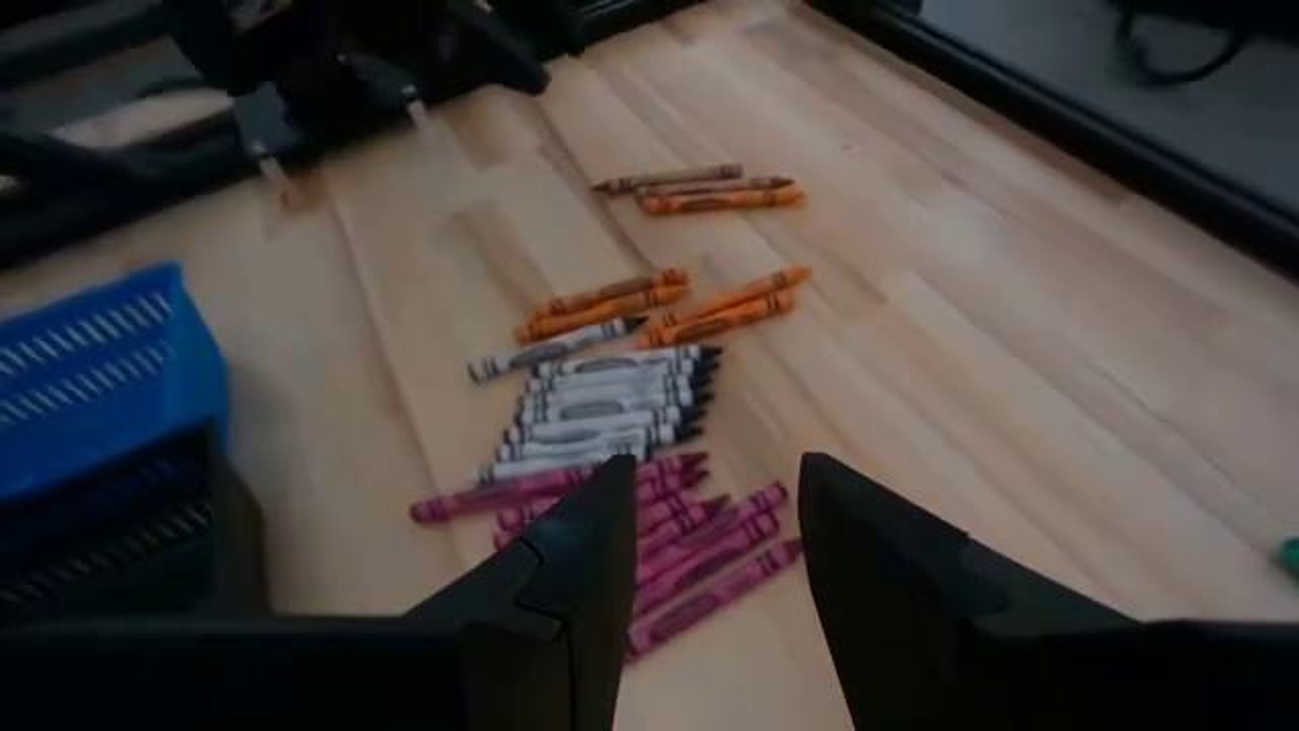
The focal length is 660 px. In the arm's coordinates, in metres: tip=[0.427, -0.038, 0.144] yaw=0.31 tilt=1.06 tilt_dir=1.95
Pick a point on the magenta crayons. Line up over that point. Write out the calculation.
Magenta crayons: pixel (670, 533)
Going straight down, the gripper lands at: (742, 704)
Error right in the picture ≈ -0.023 m
Error up in the picture ≈ 0.061 m
Picture right, in the arm's axes = (cos(yaw), sin(yaw)) = (cos(0.31), sin(0.31)) = (0.952, 0.305)
Picture up, in the arm's axes = (-sin(yaw), cos(yaw)) = (-0.305, 0.952)
Move = error right * picture right + error up * picture up = -0.023 * (0.952, 0.305) + 0.061 * (-0.305, 0.952) = (-0.041, 0.051) m
Target = tip + move = (0.427, -0.038) + (-0.041, 0.051) = (0.386, 0.013) m
Length of the move = sqrt((-0.041)^2 + 0.051^2) = 0.065 m
Lined up before moving (within 0.02 m)? 0.065 >= 0.02, so no
